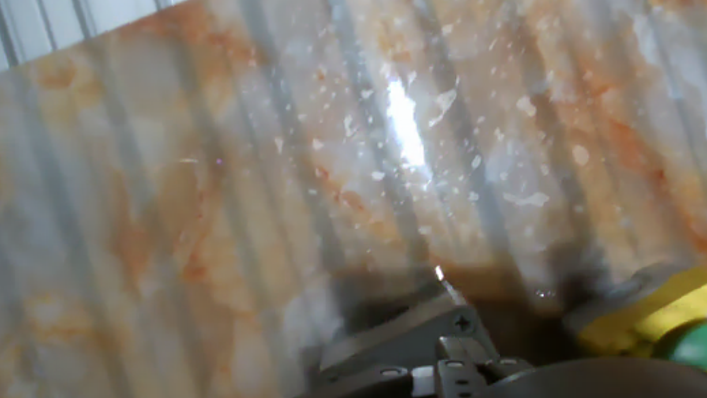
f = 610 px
[request] Where along the depth axis is the spot at (350, 190), counting from the camera (millimeters)? Tell me briefly.
[reply] About 341 mm.
[request] Estimate depth: the spot at (53, 393). Use millimeters. Tell me briefly.
[reply] 349 mm, roughly.
[request] Please estimate how far the spot at (116, 188) lies from the spot at (83, 262). Use millimeters. Tell me briefly.
[reply] Somewhere around 45 mm.
[request] What's the camera depth reading for the spot at (116, 188) (millimeters)? Tell me briefly.
[reply] It's 348 mm away.
[request] From the camera, how far is the spot at (83, 262) (millimeters)? Tell me briefly.
[reply] About 348 mm from the camera.
[request] Depth reading at the spot at (192, 115) (millimeters)? Tell me briefly.
[reply] Approximately 346 mm.
